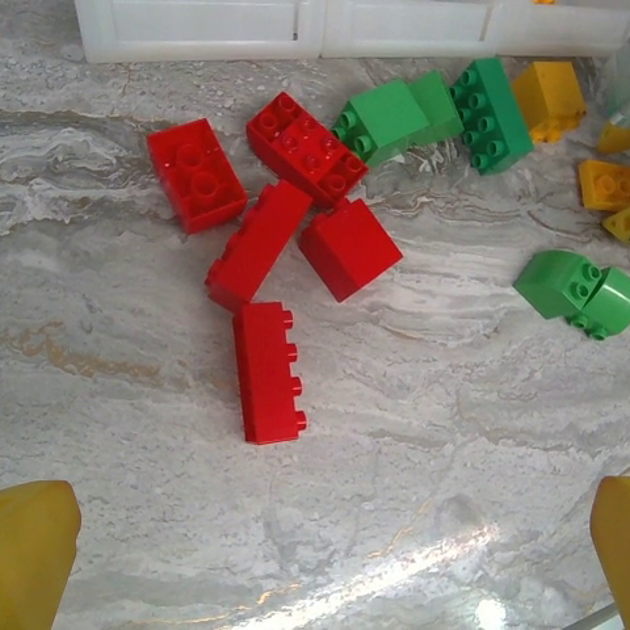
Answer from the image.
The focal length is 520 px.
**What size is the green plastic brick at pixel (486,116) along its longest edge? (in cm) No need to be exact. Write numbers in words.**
Seven centimetres.

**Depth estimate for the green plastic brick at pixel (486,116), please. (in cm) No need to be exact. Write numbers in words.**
Thirty-one centimetres.

